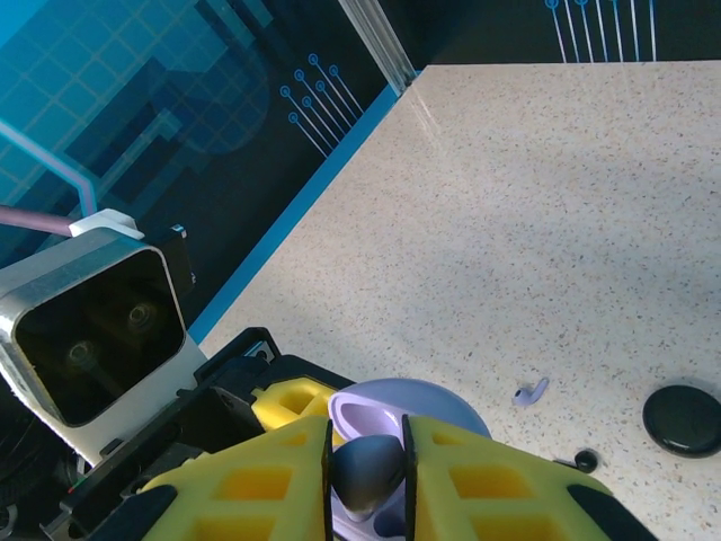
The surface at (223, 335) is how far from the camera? 66.9 cm
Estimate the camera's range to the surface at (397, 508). 10.0 cm
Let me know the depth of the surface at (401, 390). 11.3 cm
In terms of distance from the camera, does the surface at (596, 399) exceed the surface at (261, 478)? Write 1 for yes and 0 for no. 1
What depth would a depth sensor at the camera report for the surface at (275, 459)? 7.1 cm
